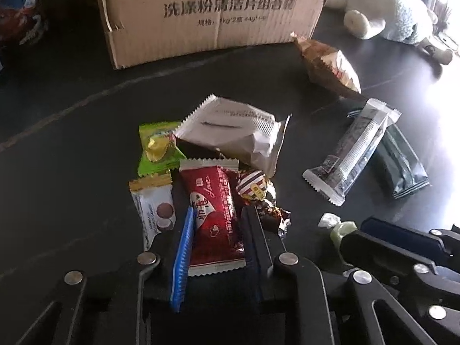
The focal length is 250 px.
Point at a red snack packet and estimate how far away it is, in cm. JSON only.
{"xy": [217, 249], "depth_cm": 11.3}
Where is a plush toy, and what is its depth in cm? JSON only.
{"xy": [386, 10], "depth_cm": 28.8}
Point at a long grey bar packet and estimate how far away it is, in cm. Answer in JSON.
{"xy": [405, 174], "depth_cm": 15.2}
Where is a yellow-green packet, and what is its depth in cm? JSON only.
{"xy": [160, 152], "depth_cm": 14.7}
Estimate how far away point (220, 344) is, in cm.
9.6
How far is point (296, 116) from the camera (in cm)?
19.0
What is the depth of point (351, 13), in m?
0.282
